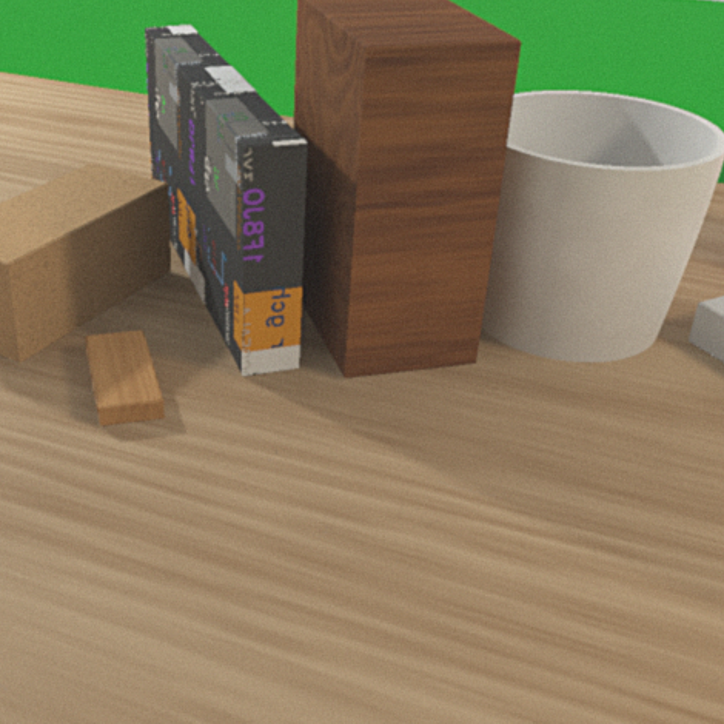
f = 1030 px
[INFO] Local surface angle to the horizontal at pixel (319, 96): 90 deg
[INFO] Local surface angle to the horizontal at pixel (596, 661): 0 deg
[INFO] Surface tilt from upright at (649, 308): 8 deg
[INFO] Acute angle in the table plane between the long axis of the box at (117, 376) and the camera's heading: 21 deg
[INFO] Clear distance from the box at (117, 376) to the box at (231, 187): 0.035 m
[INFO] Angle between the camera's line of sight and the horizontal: 31 deg
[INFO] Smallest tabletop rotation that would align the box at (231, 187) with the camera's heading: 24 deg
